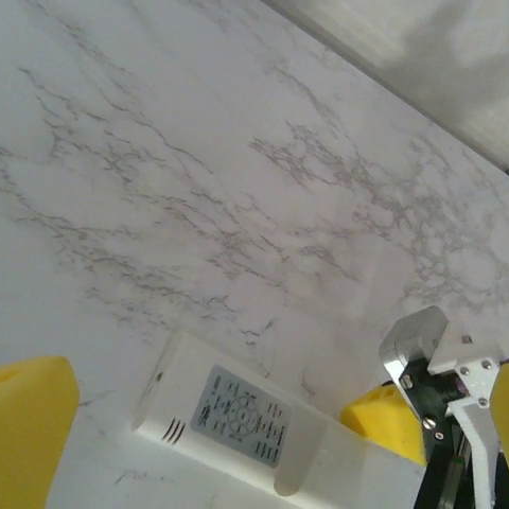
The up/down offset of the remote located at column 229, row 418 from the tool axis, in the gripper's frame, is 11.3 cm down.
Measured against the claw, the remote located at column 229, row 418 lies left.
